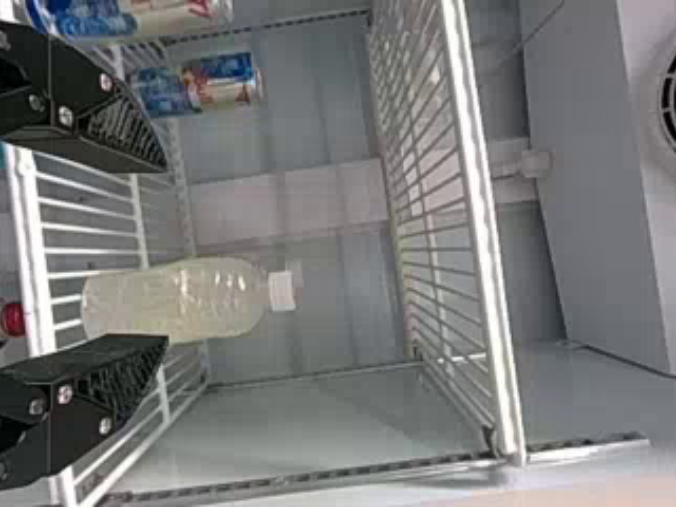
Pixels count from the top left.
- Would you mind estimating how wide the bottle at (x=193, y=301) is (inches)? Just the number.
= 2.3
